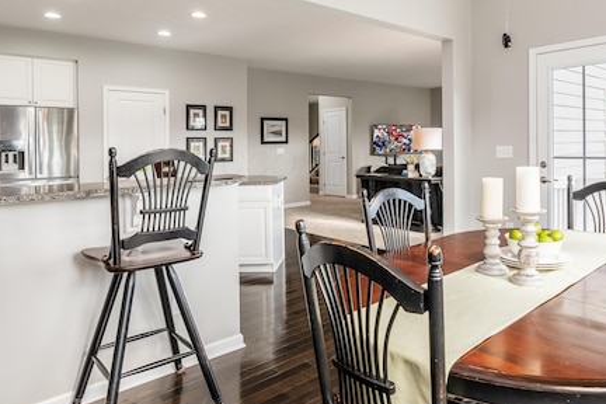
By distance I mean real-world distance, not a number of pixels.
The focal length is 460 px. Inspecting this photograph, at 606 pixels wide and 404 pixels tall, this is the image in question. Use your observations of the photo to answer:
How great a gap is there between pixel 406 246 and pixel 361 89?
303 inches

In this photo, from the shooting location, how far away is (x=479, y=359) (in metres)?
1.06

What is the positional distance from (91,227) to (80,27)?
12.9ft

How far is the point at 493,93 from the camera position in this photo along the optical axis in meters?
4.05

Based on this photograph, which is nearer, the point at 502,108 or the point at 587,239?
the point at 587,239

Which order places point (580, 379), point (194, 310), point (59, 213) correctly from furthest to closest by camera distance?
point (194, 310)
point (59, 213)
point (580, 379)

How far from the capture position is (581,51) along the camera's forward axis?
3.48m

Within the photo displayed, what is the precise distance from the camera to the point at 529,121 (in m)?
3.83

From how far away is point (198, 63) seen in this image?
672 centimetres

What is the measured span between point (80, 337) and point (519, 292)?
6.45 ft

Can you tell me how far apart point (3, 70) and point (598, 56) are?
5.95 meters

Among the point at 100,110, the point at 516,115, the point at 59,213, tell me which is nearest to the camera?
the point at 59,213

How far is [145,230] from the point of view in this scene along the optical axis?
2.08m

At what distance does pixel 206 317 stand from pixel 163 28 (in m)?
3.86

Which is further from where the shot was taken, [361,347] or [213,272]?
[213,272]

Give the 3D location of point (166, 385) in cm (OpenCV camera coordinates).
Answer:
(-70, 93, 247)

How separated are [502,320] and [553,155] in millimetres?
3001

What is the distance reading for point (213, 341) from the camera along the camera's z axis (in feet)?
9.08

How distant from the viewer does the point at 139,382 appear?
8.10ft

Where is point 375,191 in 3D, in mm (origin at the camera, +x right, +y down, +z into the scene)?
(1149, -183, 7304)

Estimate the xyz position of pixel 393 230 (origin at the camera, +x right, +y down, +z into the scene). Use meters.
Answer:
(0.45, 0.14, 2.28)

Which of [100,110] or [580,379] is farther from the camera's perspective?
[100,110]

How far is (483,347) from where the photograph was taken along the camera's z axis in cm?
112
